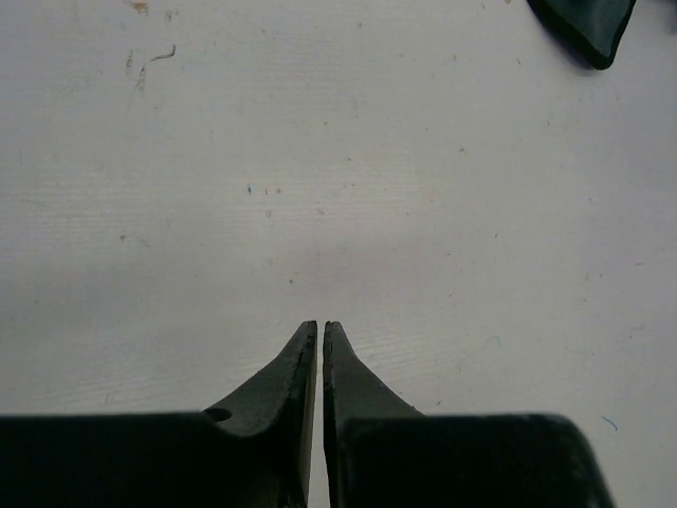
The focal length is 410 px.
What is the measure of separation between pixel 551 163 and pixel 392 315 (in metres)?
0.183

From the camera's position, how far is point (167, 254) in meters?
0.242

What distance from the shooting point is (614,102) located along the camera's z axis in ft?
1.158

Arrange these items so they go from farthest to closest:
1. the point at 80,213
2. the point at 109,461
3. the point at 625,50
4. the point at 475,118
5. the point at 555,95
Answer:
the point at 625,50, the point at 555,95, the point at 475,118, the point at 80,213, the point at 109,461

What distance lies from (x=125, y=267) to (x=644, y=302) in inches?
16.71

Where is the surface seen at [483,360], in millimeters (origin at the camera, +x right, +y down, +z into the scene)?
(107, 79, 317)

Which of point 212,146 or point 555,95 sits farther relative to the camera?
point 555,95

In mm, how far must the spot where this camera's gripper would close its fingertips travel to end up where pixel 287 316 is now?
123

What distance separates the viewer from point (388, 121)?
11.22 inches

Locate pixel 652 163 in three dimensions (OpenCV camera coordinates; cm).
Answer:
(27.9, -8.5, 37.0)

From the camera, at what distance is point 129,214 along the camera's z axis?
0.771 feet

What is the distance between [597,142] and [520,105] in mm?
84

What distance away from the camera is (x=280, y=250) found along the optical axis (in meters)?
0.264

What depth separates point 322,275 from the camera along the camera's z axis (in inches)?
10.75

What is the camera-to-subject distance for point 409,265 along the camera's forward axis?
0.294 meters

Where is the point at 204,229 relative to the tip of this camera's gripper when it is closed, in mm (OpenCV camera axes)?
(-77, -41, 100)

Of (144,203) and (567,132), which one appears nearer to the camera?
(144,203)

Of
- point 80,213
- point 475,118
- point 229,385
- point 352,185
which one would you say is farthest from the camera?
point 475,118

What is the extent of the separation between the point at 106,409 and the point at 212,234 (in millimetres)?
117

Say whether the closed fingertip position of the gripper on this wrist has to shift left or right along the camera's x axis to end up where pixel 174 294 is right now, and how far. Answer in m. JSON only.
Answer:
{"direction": "left", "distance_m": 0.094}

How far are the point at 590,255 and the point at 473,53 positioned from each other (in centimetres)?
19.4

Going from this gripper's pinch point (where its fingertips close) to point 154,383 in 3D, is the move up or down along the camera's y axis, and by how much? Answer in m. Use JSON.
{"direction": "down", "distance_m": 0.050}

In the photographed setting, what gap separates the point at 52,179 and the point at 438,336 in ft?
0.860

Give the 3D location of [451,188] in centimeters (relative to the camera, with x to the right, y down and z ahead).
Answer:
(7.8, -5.0, 30.3)

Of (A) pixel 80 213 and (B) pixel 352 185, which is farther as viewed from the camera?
(B) pixel 352 185

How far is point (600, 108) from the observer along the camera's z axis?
348 millimetres

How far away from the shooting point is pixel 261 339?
262 mm
